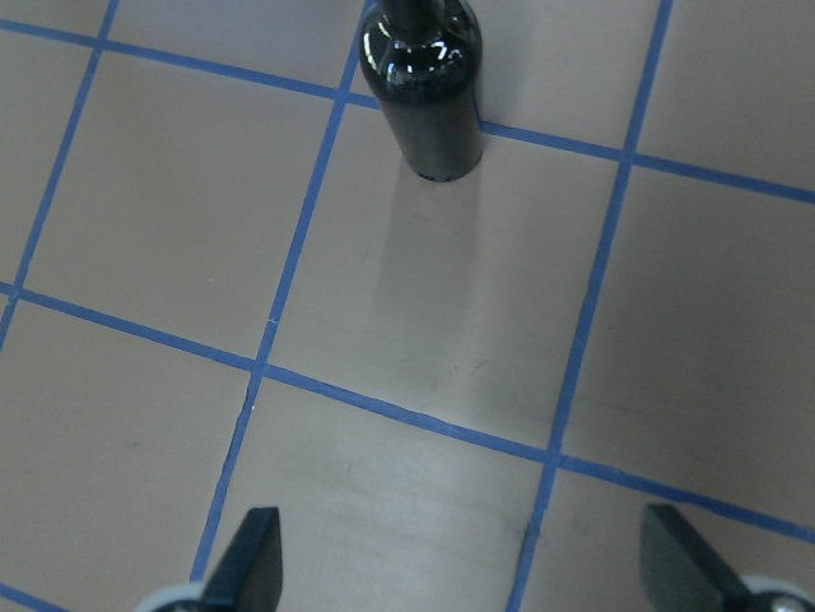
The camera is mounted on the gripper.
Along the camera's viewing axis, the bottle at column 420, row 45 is 31 cm out.
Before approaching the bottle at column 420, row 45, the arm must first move 1 cm to the left and 18 cm up.
